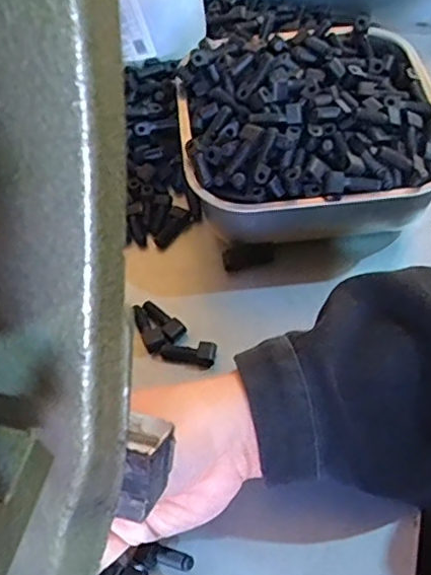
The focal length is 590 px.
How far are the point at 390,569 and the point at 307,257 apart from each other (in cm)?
21.2

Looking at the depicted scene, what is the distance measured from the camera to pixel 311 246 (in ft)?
1.39

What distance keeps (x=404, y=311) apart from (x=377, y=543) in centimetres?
12.6

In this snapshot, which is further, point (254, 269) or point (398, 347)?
point (254, 269)

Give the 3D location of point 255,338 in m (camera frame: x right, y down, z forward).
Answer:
(0.026, 0.034, 0.389)

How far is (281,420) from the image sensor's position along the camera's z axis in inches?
10.74

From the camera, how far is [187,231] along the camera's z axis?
444 mm

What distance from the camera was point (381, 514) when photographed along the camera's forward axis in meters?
0.32

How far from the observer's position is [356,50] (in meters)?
0.46

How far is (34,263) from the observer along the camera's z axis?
0.12 m

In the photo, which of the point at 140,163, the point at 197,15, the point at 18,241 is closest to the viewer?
the point at 18,241

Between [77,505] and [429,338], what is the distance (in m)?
0.21

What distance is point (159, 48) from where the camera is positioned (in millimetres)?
517

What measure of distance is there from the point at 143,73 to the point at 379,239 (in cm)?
24.6

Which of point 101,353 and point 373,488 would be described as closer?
point 101,353

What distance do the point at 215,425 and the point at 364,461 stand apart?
79 millimetres

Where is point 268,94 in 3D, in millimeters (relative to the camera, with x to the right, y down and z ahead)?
(35, -128, 400)

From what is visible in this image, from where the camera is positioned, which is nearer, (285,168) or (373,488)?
(373,488)

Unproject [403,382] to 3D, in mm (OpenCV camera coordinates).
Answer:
(90, 46, 283)

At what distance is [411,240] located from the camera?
1.410ft

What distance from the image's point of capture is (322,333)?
29.7 centimetres

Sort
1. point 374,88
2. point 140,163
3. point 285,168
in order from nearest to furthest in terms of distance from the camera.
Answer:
1. point 285,168
2. point 374,88
3. point 140,163

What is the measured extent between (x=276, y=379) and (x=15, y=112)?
197 millimetres
